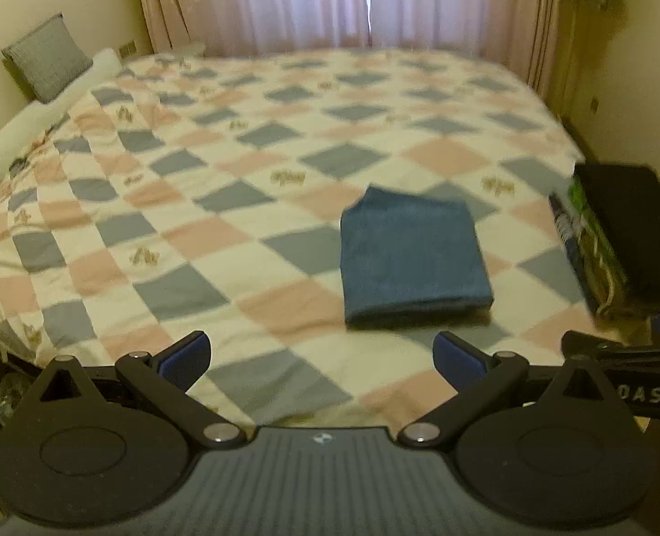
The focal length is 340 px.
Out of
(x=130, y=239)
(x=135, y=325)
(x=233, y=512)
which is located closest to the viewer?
(x=233, y=512)

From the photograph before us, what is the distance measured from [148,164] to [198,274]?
52.9 centimetres

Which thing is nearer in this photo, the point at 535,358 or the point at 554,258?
the point at 535,358

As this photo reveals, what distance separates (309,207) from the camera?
72.8 centimetres

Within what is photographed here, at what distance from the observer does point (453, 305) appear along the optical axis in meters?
0.506

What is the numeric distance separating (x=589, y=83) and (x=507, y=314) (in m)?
2.194

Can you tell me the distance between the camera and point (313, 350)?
526 mm

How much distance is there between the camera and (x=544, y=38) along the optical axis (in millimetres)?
1451

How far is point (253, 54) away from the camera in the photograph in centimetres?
193.1

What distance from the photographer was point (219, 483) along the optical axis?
4.8cm

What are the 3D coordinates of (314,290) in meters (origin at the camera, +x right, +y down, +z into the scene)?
(-0.026, 0.040, 0.596)

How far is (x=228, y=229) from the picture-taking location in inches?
27.68

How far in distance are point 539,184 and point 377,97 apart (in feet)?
1.997

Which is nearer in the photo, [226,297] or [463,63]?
[226,297]

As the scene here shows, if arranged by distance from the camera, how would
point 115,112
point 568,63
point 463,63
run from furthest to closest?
point 568,63
point 463,63
point 115,112

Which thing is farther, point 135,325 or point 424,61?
point 424,61

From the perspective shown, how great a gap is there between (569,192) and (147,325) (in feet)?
3.014

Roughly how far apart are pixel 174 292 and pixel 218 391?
22.4cm

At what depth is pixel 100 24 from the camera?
4.456ft

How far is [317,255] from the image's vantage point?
2.113 ft

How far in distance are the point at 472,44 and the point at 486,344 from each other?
6.615ft

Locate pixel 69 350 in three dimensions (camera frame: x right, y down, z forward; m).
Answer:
(-0.530, 0.179, 0.529)

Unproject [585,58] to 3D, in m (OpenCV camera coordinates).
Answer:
(1.776, -1.399, 1.492)
